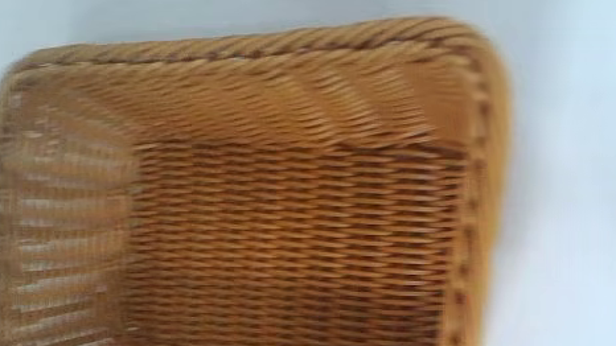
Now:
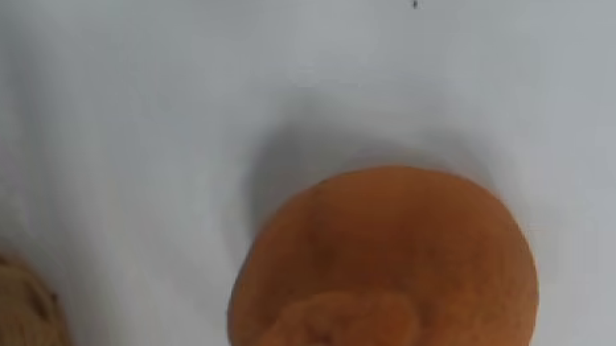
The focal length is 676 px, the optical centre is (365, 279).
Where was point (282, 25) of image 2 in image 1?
out of view
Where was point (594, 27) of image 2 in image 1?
out of view
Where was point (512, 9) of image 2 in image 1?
out of view
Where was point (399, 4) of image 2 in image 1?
out of view
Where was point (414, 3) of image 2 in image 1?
out of view
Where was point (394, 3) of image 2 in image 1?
out of view
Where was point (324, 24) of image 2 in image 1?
out of view
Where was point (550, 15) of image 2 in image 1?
out of view
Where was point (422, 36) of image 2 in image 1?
out of view
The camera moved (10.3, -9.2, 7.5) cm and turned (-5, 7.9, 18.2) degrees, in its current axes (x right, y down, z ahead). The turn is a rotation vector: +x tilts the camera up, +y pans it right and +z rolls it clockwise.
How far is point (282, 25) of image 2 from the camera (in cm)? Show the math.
Same point in image 1: out of view, so can't triangulate
Estimated depth ≈ 21.3 cm
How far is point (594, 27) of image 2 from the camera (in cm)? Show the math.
Same point in image 1: out of view, so can't triangulate
Estimated depth ≈ 19.1 cm
